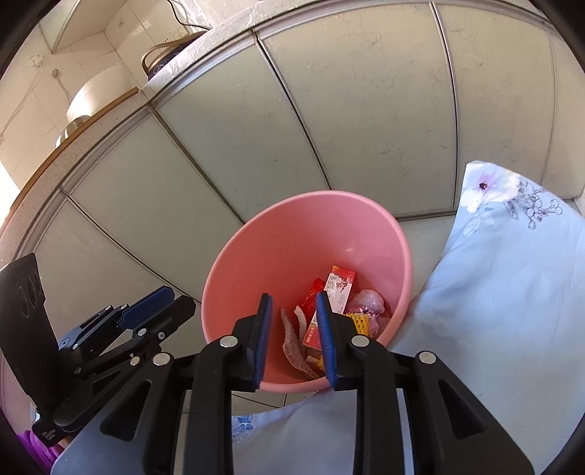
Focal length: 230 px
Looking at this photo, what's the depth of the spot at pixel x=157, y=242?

52.7 centimetres

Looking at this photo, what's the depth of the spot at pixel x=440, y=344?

12.3 centimetres

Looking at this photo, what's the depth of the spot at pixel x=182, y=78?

42.0 centimetres

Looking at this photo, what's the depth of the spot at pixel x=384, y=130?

47.8 centimetres

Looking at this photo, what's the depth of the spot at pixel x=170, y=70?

38.8 centimetres

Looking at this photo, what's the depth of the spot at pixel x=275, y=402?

55.0 centimetres

